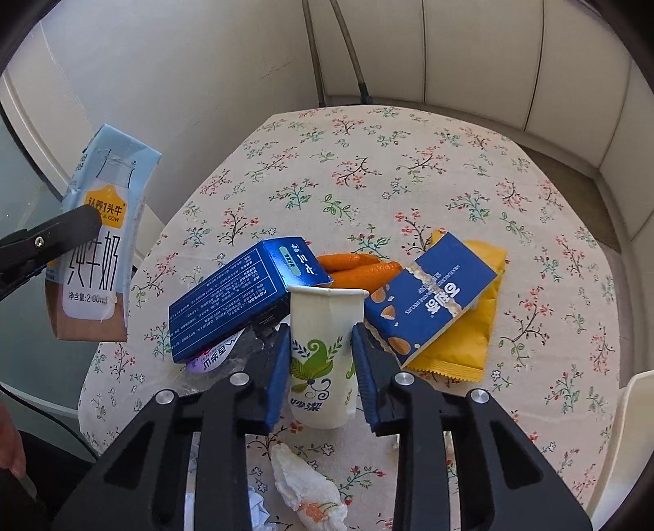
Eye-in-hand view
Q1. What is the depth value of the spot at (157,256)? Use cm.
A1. 27.8 cm

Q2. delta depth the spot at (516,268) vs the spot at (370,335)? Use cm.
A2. 8.1 cm

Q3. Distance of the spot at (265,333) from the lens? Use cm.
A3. 16.7 cm

